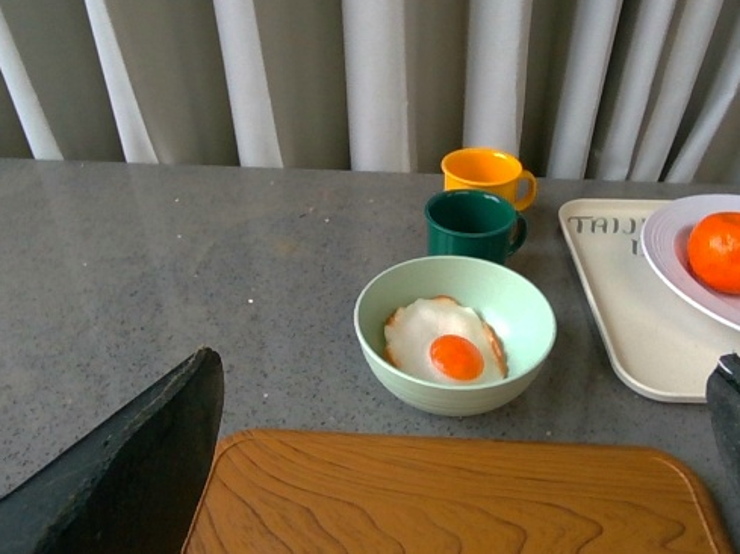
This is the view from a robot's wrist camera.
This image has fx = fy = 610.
[request] Which object is physically narrower, the orange seen at (737, 250) or the pale green bowl seen at (516, 309)?
[reply] orange
[request] Considering only the image's vertical axis, to reach the orange seen at (737, 250), which way does the wooden board seen at (307, 513) need to move?
[reply] up
[request] Toward which side of the frame must the pale green bowl seen at (516, 309) be moved to get to the orange seen at (737, 250)? Say left or right.
[reply] right
[request] From the camera's view, compared with the orange seen at (737, 250), is the fried egg seen at (439, 341) right or left?
[reply] left
[request] Where is the wooden board seen at (307, 513) relative to the orange seen at (737, 250) in the image, left or right?
[reply] left
[request] If the wooden board seen at (307, 513) stays put, does the orange seen at (737, 250) need a nudge closer to the camera or farther from the camera to meet it?
[reply] closer
[request] To put the orange seen at (737, 250) at the fried egg seen at (439, 341), which way in the frame must it move? Answer with up or down.
[reply] down
[request] In the frame, which way do you look from the wooden board seen at (307, 513) to find the pale green bowl seen at (516, 309): down or up?
[reply] up
